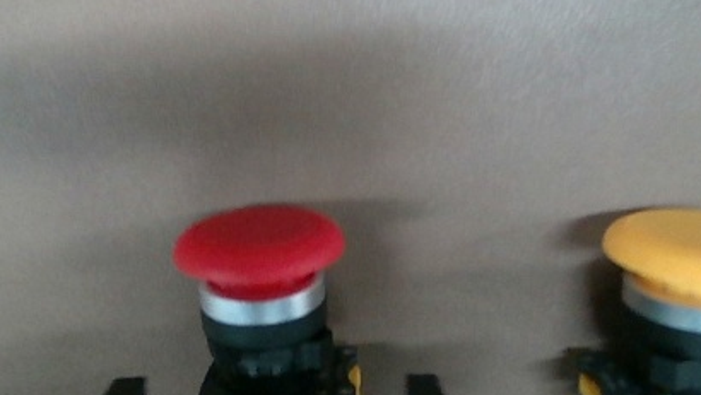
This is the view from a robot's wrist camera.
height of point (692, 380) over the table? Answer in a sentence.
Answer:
Measured up from the table, point (692, 380) is at 2.7 cm.
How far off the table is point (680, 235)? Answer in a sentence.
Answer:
Measured up from the table, point (680, 235) is at 1.6 cm.
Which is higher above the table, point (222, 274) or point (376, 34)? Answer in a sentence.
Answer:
Of point (222, 274) and point (376, 34), point (222, 274) is higher.
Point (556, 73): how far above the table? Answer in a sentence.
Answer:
Point (556, 73) is 0.0 cm above the table.
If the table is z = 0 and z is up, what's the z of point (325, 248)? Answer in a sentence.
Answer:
Measured up from the table, point (325, 248) is at 2.0 cm.
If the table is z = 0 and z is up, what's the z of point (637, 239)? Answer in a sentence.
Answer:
Point (637, 239) is 1.6 cm above the table.
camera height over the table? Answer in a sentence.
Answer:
The lens's height over the table is 16.0 cm.
